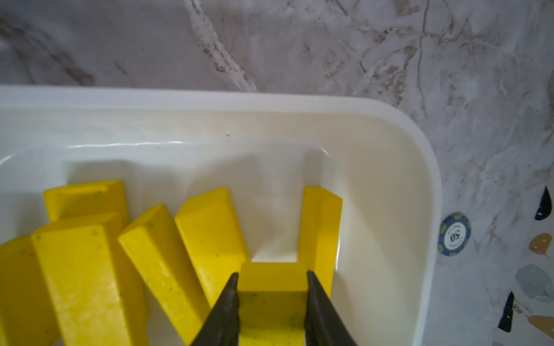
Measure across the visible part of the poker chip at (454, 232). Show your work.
Real size ≈ 4.2 cm
Opposite edges: (452, 255), (457, 212)
Apparent size = √((457 − 452)² + (255 − 212)²) = 43 px
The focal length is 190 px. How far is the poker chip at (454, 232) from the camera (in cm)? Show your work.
Distance = focal length × real size ÷ apparent size = 190 × 4.2 ÷ 43 = 18.6 cm
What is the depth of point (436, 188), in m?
0.088
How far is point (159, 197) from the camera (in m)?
0.121
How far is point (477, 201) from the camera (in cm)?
18.9
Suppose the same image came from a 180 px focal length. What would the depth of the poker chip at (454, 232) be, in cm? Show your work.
Distance = focal length × real size ÷ apparent size = 180 × 4.2 ÷ 43 = 17.6 cm
